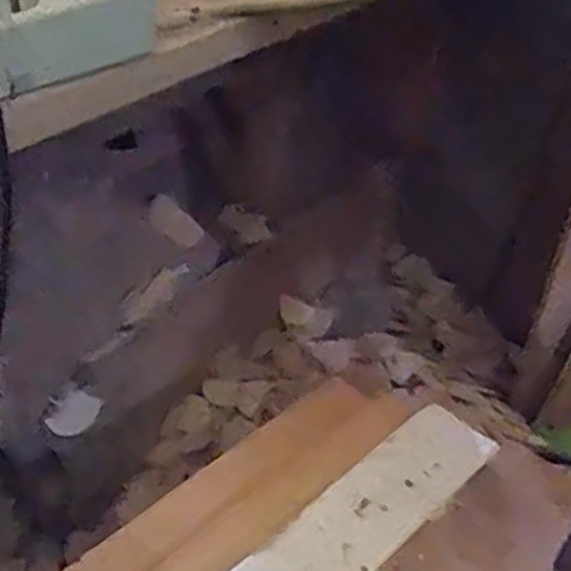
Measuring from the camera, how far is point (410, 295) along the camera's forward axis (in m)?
1.12

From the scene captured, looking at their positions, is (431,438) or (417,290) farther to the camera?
(417,290)

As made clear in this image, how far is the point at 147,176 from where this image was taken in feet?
2.96

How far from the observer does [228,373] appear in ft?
2.97

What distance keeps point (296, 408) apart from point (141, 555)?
6.38 inches

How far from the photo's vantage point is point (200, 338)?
889mm

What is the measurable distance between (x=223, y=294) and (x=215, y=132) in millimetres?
264

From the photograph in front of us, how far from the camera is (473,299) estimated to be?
3.685 feet

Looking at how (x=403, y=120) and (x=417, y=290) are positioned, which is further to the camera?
(x=417, y=290)

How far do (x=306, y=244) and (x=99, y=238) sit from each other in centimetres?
36.4

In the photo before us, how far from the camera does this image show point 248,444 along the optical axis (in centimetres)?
54.2

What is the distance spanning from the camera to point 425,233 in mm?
1084

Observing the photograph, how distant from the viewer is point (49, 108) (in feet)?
1.52

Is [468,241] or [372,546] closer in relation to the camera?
[372,546]

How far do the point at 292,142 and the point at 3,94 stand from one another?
1.794 feet

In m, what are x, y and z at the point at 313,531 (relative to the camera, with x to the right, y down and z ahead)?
(0.016, 0.147, 0.468)

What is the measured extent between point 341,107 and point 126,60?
0.49 metres

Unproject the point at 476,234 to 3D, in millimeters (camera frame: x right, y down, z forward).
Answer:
(247, -63, 1090)

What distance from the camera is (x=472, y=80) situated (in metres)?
0.98

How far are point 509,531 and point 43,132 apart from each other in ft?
1.17

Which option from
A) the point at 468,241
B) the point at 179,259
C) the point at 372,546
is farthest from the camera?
the point at 468,241

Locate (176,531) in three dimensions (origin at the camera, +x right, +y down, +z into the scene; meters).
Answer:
(-0.068, 0.153, 0.482)

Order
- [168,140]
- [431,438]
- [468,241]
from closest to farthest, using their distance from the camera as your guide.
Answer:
[431,438], [168,140], [468,241]
